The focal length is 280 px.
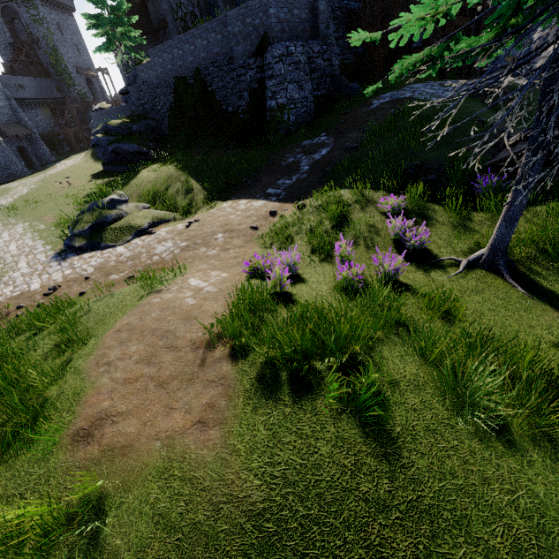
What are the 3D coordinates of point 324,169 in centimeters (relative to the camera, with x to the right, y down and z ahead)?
(173, -424, 1087)

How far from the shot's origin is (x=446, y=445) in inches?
109

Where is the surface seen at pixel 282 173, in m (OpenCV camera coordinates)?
(0.11, -4.58, 12.24)

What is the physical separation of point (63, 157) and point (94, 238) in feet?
128

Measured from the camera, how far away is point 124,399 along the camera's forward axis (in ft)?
12.4

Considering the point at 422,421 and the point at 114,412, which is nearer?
the point at 422,421

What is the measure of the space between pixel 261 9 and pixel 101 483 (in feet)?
62.9

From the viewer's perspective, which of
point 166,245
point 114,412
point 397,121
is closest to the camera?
point 114,412

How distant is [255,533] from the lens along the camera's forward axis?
8.25ft

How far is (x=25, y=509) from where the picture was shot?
8.56 feet

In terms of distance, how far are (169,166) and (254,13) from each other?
357 inches

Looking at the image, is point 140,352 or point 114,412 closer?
point 114,412

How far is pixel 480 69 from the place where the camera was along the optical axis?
19.9 metres

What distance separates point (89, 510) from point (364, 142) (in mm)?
11920

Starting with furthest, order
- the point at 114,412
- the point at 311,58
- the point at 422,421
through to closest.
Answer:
the point at 311,58 → the point at 114,412 → the point at 422,421

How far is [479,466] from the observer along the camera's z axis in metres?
2.61

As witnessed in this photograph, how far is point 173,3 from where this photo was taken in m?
23.8

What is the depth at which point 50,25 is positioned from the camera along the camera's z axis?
4491cm

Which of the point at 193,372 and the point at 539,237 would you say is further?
the point at 539,237

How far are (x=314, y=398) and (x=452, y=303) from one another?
283 centimetres

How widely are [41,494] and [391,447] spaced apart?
3669mm

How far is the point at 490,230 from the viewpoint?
6.10 metres

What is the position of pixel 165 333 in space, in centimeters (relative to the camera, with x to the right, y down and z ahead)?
(-194, 92, 481)
